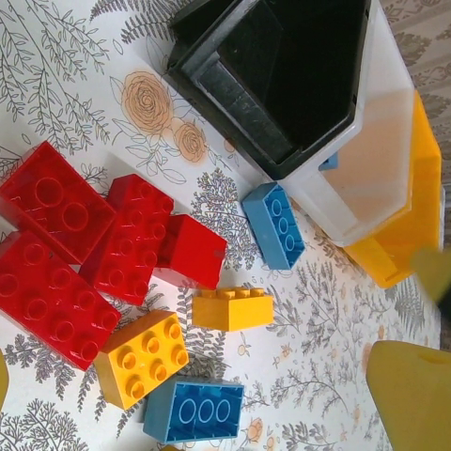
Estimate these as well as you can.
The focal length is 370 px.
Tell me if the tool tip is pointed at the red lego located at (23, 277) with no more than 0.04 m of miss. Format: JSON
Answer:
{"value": false}
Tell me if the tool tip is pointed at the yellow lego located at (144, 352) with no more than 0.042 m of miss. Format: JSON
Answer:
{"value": false}
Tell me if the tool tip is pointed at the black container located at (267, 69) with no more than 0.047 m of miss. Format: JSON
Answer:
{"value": false}
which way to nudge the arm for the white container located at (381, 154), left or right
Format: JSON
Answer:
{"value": "right"}
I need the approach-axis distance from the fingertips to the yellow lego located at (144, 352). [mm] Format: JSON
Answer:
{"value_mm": 73}
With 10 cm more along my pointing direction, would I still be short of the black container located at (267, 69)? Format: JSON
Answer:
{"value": true}
